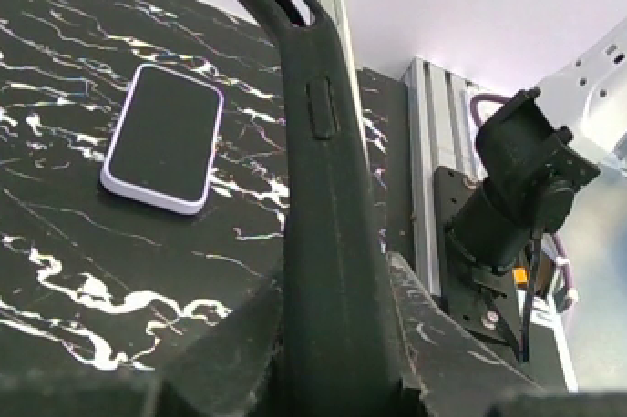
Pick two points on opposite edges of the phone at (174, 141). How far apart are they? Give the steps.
Actual size ≈ 7.6 cm
Edge pixels: (117, 124), (214, 154)
Apparent size = √((214 − 117)² + (154 − 124)²) = 102 px
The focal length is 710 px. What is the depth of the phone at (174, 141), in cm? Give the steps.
Depth = focal length × actual size ÷ apparent size = 710 × 7.6 ÷ 102 = 52.9 cm
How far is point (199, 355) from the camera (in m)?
0.088
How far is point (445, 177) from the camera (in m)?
0.684
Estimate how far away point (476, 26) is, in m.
0.852
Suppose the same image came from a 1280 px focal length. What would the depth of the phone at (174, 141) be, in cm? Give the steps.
Depth = focal length × actual size ÷ apparent size = 1280 × 7.6 ÷ 102 = 95.4 cm
